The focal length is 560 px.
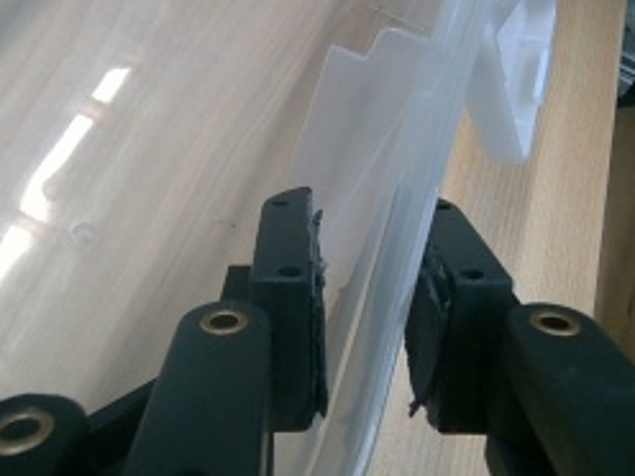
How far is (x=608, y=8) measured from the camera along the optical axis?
0.273 m

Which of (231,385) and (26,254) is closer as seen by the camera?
(231,385)

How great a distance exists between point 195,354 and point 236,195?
123 mm

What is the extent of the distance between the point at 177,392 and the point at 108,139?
144mm

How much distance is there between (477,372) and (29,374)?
0.126 m

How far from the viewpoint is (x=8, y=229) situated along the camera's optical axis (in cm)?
16.7

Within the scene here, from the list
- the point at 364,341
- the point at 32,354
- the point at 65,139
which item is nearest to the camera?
the point at 364,341

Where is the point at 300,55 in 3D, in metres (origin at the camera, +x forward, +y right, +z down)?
(0.219, -0.007, -0.072)

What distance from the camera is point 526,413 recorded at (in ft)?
0.231

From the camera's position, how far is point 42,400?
6.3 centimetres

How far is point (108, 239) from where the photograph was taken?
0.566 ft

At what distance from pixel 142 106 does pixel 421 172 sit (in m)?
0.138

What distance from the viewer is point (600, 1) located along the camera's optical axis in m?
0.274

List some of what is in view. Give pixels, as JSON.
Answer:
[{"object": "white latch", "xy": [518, 80]}]

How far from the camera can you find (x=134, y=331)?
163mm

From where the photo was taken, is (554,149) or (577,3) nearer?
(554,149)

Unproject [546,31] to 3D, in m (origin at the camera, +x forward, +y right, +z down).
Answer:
(0.173, 0.071, -0.064)

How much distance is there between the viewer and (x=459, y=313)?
0.081 m
